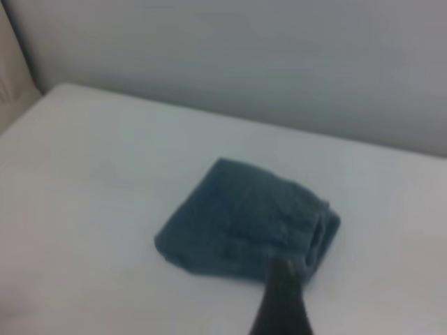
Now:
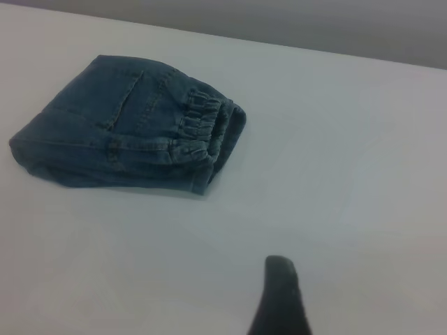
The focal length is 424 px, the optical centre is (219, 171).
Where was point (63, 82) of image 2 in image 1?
[190, 175]
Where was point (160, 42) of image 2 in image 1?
[268, 137]
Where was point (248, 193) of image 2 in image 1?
[340, 294]
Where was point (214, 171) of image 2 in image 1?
[311, 272]
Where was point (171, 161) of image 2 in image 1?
[276, 269]
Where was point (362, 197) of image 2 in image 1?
[445, 308]
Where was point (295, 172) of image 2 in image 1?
[384, 277]
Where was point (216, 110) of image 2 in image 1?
[315, 224]
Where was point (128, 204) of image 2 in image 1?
[239, 295]
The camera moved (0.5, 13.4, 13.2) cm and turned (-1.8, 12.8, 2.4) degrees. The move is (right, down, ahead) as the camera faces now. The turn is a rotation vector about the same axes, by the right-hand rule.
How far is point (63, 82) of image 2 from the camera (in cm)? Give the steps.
In image 1: (190, 175)
Lens distortion: small
Without the rotation = (190, 175) rotated by (1.8, -12.8, -2.4) degrees = (92, 165)
Disparity in y = 165 − 82 = 83 px
Pixels from centre = 165 − 171 = -6 px
Depth = (focal length × move down − pixels from centre × move ahead) ÷ disparity = (424 × 13.4 − (-6) × 13.2) ÷ 83 = (5681.6 − (-79.2)) ÷ 83 = 5760.8 ÷ 83 = 69.4 cm
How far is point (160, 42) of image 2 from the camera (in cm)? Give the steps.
In image 1: (268, 137)
Lens distortion: small
Without the rotation = (268, 137) rotated by (1.8, -12.8, -2.4) degrees = (171, 123)
Disparity in y = 123 − 42 = 81 px
Pixels from centre = 123 − 171 = -48 px
Depth = (focal length × move down − pixels from centre × move ahead) ÷ disparity = (424 × 13.4 − (-48) × 13.2) ÷ 81 = (5681.6 − (-633.6)) ÷ 81 = 6315.2 ÷ 81 = 78.0 cm
